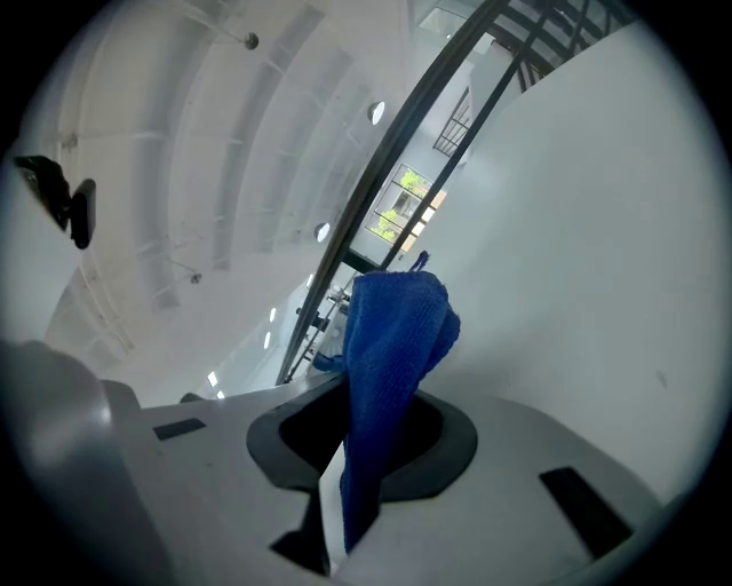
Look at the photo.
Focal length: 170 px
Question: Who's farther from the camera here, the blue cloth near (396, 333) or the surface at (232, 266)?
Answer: the surface at (232, 266)

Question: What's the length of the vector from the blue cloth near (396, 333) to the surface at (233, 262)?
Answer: 4.37 meters

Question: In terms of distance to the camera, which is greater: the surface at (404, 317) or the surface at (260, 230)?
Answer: the surface at (260, 230)

